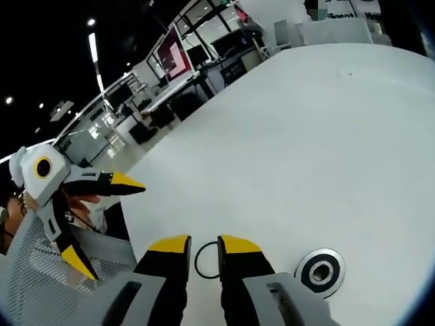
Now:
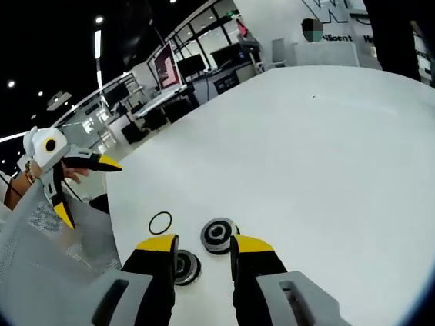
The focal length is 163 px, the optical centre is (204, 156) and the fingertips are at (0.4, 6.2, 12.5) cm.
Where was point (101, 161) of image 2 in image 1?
[114, 182]
